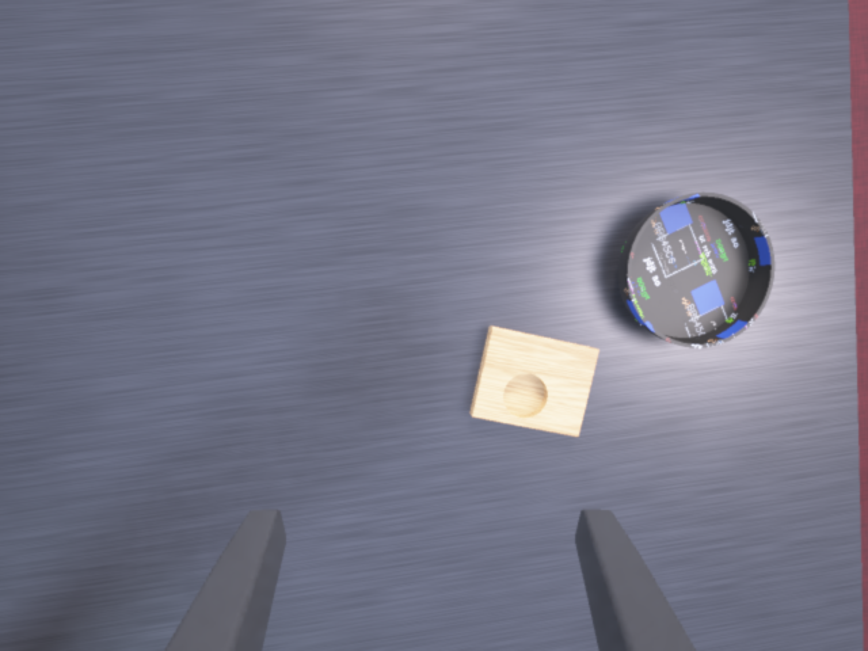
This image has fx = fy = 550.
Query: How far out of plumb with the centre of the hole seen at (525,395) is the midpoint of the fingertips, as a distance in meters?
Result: 0.090 m
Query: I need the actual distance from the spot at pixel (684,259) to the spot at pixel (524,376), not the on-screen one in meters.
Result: 0.137 m
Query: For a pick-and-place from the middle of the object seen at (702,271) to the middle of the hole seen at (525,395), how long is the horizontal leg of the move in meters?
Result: 0.142 m
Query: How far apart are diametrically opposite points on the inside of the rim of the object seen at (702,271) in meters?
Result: 0.098 m
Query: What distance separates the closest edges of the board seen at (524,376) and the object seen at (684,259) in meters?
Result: 0.032 m
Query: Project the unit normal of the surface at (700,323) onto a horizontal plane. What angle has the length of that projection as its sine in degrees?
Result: 0 degrees
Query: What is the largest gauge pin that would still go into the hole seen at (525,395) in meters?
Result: 0.031 m
